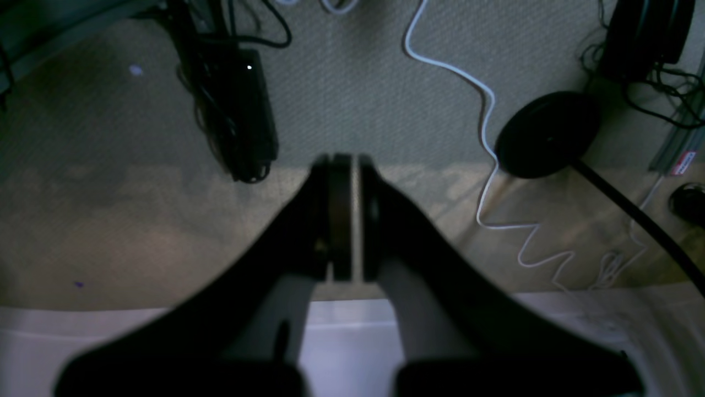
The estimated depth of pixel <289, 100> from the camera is 592 mm.
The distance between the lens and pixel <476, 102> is 634 mm.
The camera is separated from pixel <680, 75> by 644 mm.
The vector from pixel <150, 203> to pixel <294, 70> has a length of 479 mm.
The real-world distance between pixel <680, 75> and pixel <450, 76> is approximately 526 mm.
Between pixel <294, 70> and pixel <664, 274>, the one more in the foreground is pixel <294, 70>.
